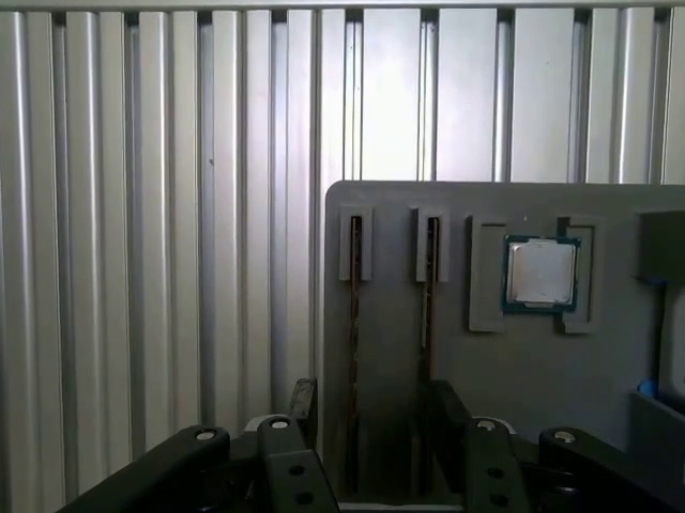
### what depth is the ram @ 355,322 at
22.1 cm.

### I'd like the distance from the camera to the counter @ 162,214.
23.0 cm.

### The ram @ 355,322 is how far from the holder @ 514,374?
8.8 cm.

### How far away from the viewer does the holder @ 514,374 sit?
22.1 cm.

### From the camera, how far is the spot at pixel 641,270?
21.2 cm.

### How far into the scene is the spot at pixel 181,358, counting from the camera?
23.5 cm.

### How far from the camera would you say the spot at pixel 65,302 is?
23.7 cm.

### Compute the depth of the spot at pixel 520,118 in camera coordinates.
22.0 cm.

